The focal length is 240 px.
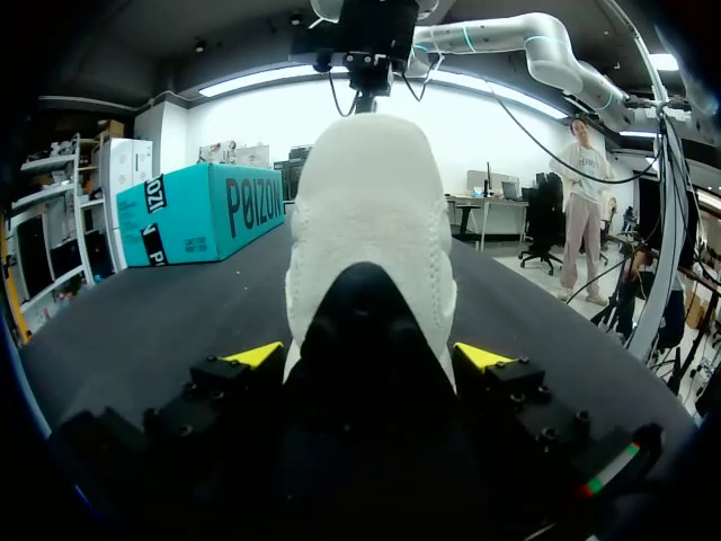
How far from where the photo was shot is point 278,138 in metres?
2.694

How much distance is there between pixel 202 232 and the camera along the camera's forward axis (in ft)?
1.001

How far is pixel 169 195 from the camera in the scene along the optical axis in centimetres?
27.7

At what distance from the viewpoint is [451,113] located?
267.9 cm

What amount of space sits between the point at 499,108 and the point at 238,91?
3898 mm

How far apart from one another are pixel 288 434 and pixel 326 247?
81 mm

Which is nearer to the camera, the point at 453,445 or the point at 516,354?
the point at 453,445

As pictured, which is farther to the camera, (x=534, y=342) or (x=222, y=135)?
(x=222, y=135)

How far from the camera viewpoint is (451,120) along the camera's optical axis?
106.88 inches

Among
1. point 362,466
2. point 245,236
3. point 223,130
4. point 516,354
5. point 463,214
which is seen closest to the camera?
point 362,466

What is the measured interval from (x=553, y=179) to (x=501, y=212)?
1.543m

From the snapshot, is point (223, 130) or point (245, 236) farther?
point (223, 130)

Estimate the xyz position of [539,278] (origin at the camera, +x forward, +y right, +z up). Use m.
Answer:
(2.001, 1.827, -0.141)

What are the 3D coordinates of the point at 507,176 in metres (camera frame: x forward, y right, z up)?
(2.971, 2.179, 1.360)

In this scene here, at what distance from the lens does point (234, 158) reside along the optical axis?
269.7 centimetres

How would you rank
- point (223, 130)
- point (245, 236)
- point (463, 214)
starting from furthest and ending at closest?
point (223, 130)
point (463, 214)
point (245, 236)

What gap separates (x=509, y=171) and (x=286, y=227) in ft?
12.138

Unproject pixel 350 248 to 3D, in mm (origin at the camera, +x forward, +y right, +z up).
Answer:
(76, -4, 5)

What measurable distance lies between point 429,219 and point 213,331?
0.174 m

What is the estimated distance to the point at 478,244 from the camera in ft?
9.562

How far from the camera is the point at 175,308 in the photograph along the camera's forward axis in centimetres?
18.2

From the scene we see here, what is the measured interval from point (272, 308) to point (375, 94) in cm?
21.0

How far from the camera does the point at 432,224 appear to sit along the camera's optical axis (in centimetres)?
7.8
